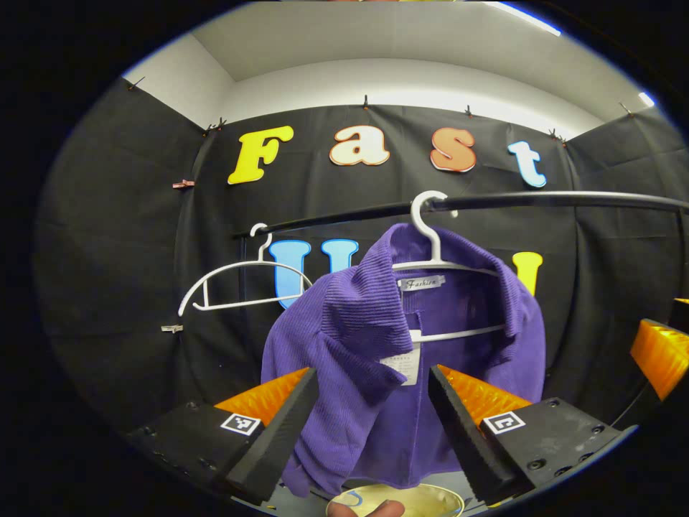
### Report the depth value at the purple shirt near 352,338. (Unit: meters) No need to be exact.
approx. 0.22 meters

### Any idea how far the purple shirt near 352,338 is from the black rail near 560,200? (Unit: meters) No need to be exact.
approx. 0.29 meters

### What is the distance between the camera and the black rail near 560,200? (Unit: meters) No need to be exact.
approx. 0.16 meters

### From where this photo was taken, how far away is the spot at 420,233? (Unit: meters) No need to be exact.
approx. 0.27 meters

